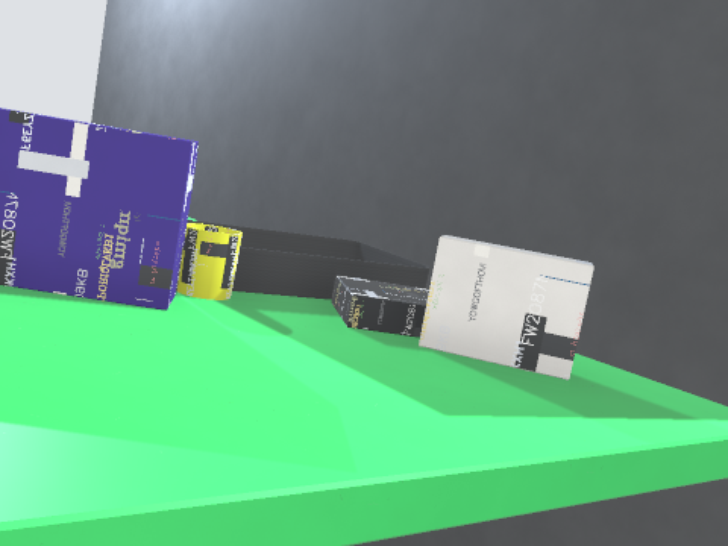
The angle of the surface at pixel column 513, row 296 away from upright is 0°.
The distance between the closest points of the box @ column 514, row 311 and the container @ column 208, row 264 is 16 centimeters.
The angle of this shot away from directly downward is 83°.
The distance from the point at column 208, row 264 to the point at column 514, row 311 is 24 centimeters.
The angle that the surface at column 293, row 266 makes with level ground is 90°.
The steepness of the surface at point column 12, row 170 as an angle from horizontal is 90°.
